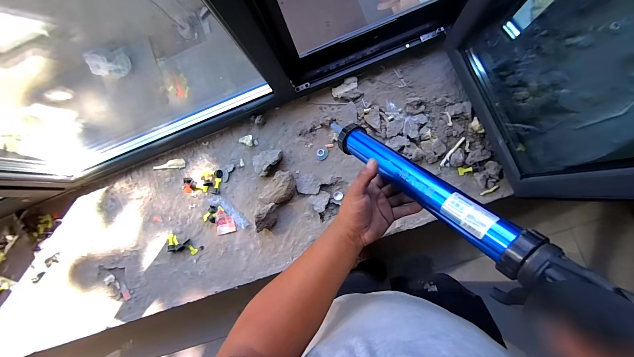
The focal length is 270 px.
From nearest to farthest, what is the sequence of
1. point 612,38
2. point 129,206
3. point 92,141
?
point 612,38
point 129,206
point 92,141

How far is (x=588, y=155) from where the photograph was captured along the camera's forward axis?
0.868m

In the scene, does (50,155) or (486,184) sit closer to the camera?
(486,184)

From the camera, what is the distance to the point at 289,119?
102.1 centimetres

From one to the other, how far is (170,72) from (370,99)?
0.801 meters

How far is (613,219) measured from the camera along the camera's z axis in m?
1.272

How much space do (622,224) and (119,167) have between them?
2247 millimetres

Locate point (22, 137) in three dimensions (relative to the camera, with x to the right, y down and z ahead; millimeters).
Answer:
(-1255, -173, 1167)

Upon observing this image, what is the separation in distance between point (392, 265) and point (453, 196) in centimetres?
103.3

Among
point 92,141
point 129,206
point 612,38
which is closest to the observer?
point 612,38

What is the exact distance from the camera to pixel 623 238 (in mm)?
1302

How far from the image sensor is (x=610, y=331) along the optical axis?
0.285 m

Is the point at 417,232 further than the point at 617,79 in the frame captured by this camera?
Yes

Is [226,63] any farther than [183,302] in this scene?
Yes

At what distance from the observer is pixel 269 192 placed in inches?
38.39

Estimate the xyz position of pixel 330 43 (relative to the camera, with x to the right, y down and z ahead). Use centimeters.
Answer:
(4.6, -45.4, 92.5)

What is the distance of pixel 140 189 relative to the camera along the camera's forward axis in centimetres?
109.8

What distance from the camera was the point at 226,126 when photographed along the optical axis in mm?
1049

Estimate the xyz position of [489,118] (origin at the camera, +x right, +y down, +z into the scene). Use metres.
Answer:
(0.503, -0.174, 0.801)

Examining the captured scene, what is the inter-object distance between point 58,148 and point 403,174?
1.602m

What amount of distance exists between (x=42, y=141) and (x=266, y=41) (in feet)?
4.182

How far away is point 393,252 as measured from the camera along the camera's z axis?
1338mm

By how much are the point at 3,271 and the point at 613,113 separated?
7.814 feet
